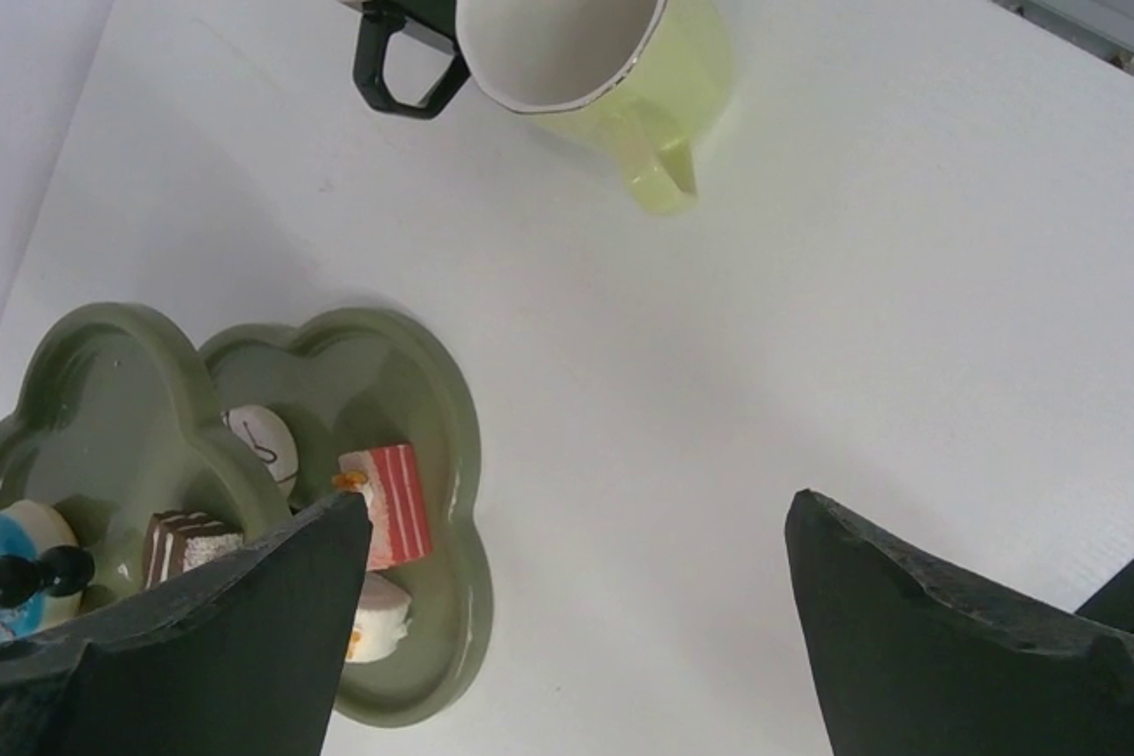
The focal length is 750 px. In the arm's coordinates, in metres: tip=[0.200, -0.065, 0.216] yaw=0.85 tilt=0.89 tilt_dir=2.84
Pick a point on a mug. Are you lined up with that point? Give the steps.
Mug: pixel (607, 68)
Going straight down, the gripper lands at: (789, 414)
Gap right in the picture ≈ -0.053 m
Gap up in the picture ≈ 0.132 m
Picture right, in the arm's axes = (cos(yaw), sin(yaw)) = (cos(0.85), sin(0.85)) = (0.660, 0.751)
Picture up, in the arm's axes = (-sin(yaw), cos(yaw)) = (-0.751, 0.660)
Move = gap right × picture right + gap up × picture up = -0.053 × (0.660, 0.751) + 0.132 × (-0.751, 0.660) = (-0.134, 0.047) m
New position = tip + move = (0.200, -0.065) + (-0.134, 0.047) = (0.066, -0.018) m
Length of the move = √((-0.134)² + 0.047²) = 0.142 m
Lined up (within 0.02 m)? 0.142 ≥ 0.02, so no
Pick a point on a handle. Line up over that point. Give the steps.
Handle: pixel (642, 138)
Going straight down, the gripper lands at: (789, 414)
Gap right in the picture ≈ -0.036 m
Gap up in the picture ≈ 0.103 m
Picture right, in the arm's axes = (cos(yaw), sin(yaw)) = (cos(0.85), sin(0.85)) = (0.660, 0.751)
Picture up, in the arm's axes = (-sin(yaw), cos(yaw)) = (-0.751, 0.660)
Move = gap right × picture right + gap up × picture up = -0.036 × (0.660, 0.751) + 0.103 × (-0.751, 0.660) = (-0.101, 0.041) m
New position = tip + move = (0.200, -0.065) + (-0.101, 0.041) = (0.099, -0.024) m
Length of the move = √((-0.101)² + 0.041²) = 0.109 m
Lined up before moving (within 0.02 m)? 0.109 ≥ 0.02, so no
